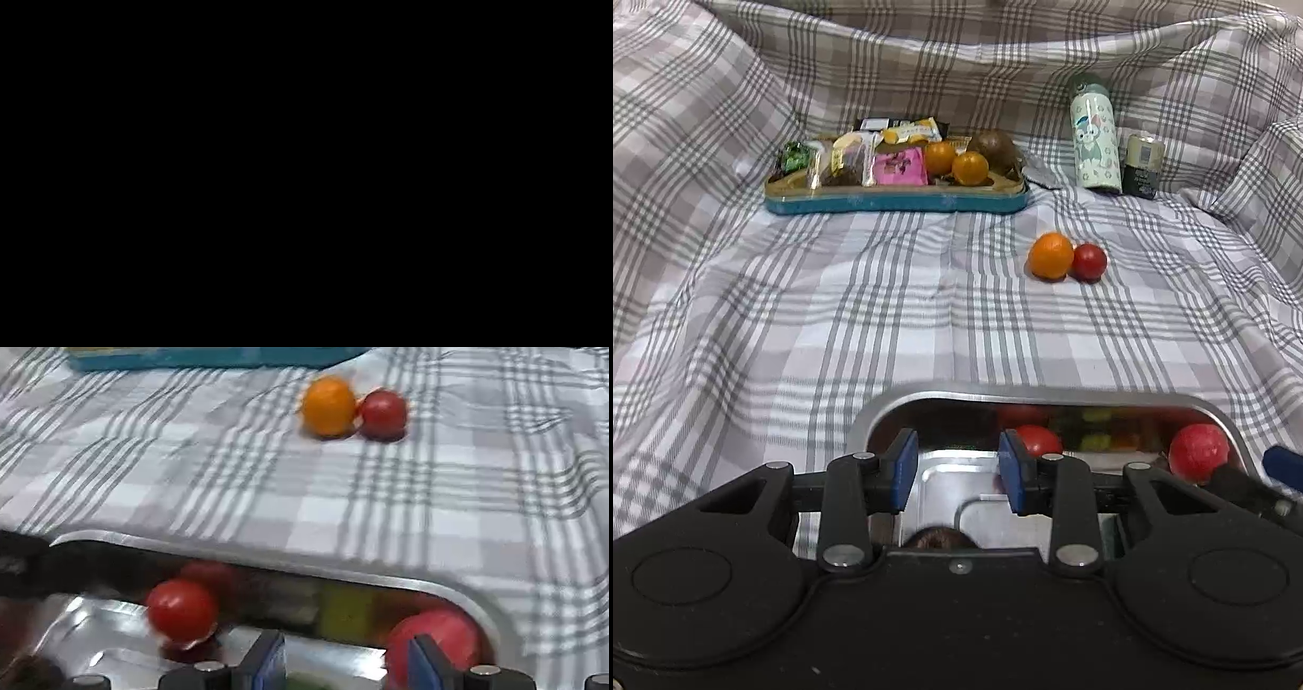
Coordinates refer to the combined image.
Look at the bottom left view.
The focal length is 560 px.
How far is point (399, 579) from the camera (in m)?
0.252
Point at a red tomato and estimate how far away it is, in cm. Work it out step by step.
Pixel: (182, 608)
Opposite edges: (157, 584), (208, 639)
Span in the image = √((208 - 157)² + (639 - 584)²) = 75 px
True span ≈ 3.5 cm
Distance from the camera = focal length × true span / span in the image = 560 × 3.5 / 75 = 26.1 cm
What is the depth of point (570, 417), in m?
0.399
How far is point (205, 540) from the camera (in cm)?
27.3
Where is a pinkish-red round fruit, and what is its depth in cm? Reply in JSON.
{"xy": [451, 626], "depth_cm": 22.9}
